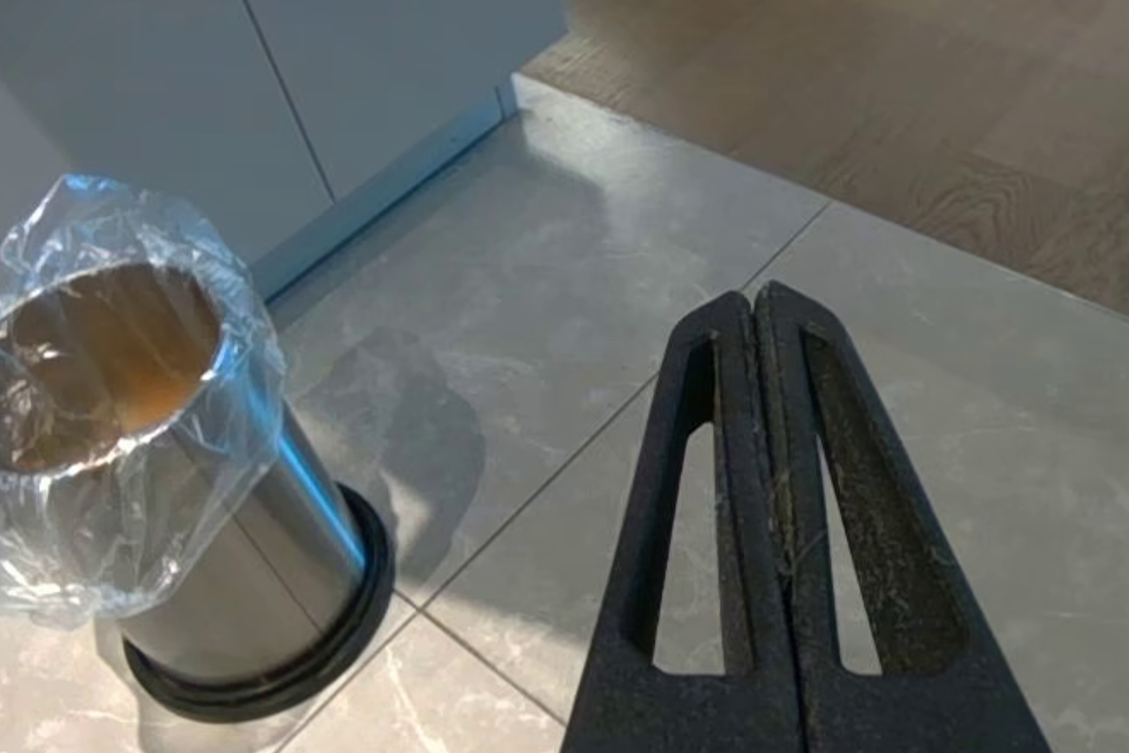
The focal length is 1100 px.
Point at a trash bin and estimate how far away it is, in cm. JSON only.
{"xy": [141, 492], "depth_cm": 65.5}
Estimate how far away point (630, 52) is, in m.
1.365
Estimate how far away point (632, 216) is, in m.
1.162
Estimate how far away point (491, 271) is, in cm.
113.0
